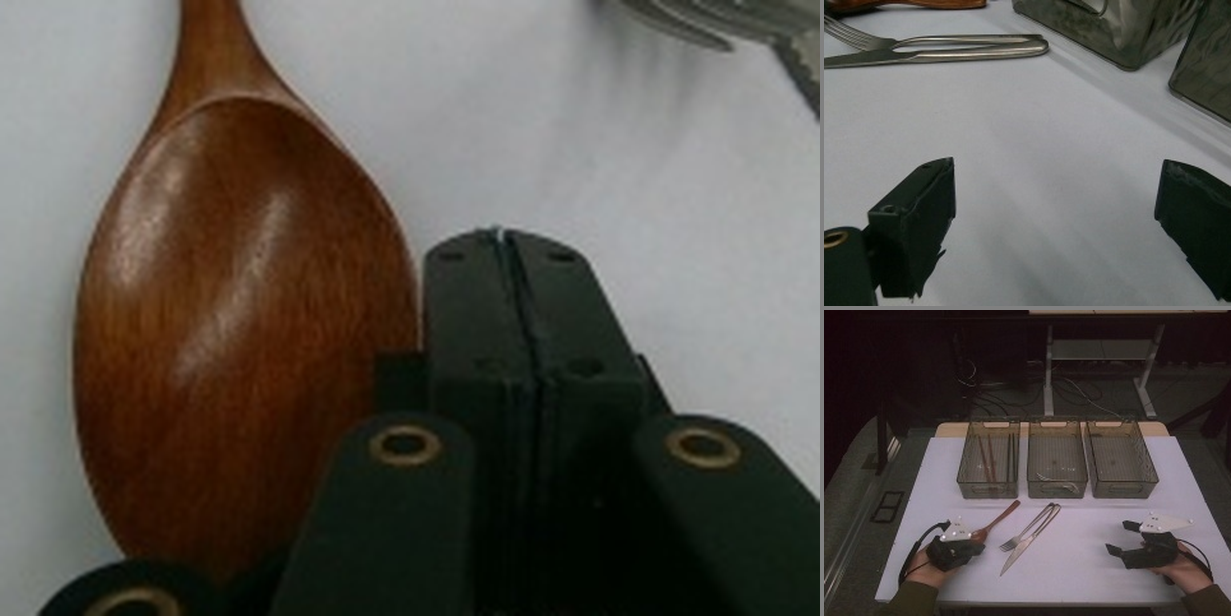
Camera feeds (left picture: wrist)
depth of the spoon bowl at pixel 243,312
Depth: 95 mm.

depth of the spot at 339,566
Depth: 59 mm.

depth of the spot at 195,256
Depth: 96 mm.

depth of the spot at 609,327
Depth: 84 mm.

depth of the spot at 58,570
Depth: 104 mm.

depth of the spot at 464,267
Depth: 96 mm.

